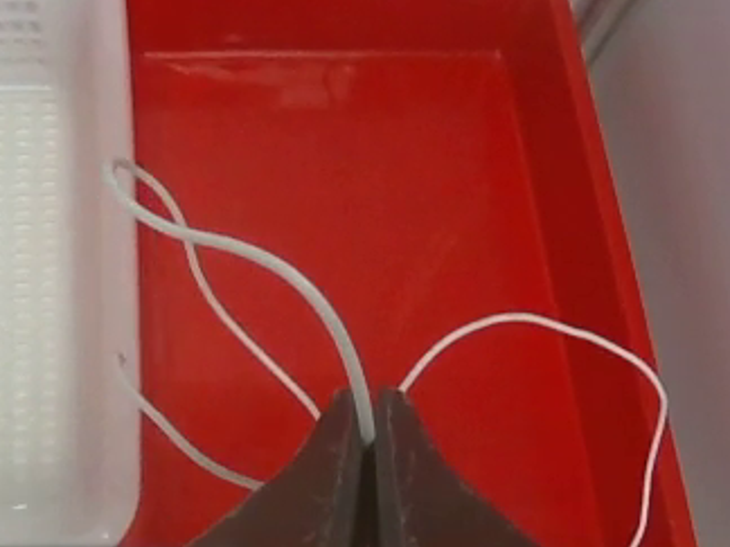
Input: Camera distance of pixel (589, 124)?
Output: 21.8 inches, roughly.
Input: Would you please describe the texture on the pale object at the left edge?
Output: Its inner surface has a fine grid of small, regularly spaced bumps or holes.
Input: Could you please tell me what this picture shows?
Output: A dark gripper is reaching over a red bin with a thin white cord looping across it, next to a pale textured container on the left.
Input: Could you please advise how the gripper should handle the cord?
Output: Grip it gently and lift slowly, so that its loops don't snag or tangle.
